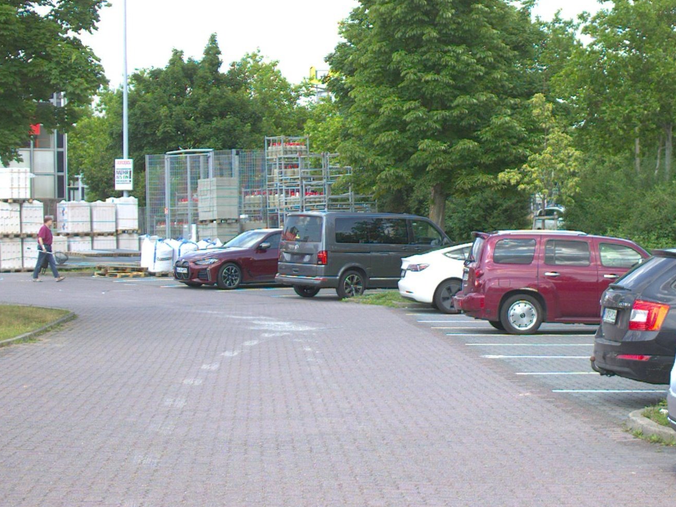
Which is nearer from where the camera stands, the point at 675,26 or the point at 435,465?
the point at 435,465

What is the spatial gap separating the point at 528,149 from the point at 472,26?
3.64 metres

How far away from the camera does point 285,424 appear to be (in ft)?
47.4

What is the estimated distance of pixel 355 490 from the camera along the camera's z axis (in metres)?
10.6

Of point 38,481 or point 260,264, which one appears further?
point 260,264

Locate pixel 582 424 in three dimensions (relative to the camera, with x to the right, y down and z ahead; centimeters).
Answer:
(199, 138, 1441)

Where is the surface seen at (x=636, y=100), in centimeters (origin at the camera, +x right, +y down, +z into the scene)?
(1147, -583, 6824)

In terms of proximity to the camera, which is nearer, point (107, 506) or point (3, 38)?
point (107, 506)

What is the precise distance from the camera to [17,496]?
10320mm

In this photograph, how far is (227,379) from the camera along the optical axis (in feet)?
61.3

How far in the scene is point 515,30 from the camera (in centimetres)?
4690

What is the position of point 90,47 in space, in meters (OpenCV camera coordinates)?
(-4.07, -3.36, 29.21)

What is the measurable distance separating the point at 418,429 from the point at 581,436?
128 cm

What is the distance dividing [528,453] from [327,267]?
26.7 meters

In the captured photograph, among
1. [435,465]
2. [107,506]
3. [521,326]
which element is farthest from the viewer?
[521,326]

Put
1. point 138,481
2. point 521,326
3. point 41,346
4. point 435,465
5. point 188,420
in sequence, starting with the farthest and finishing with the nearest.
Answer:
point 521,326
point 41,346
point 188,420
point 435,465
point 138,481

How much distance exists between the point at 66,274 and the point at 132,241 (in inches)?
414

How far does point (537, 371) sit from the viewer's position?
789 inches

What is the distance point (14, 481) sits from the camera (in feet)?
36.1

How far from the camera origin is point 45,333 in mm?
25106

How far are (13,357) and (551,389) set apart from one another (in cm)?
742

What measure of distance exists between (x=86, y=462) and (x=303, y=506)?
238 cm

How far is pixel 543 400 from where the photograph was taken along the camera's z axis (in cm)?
1642
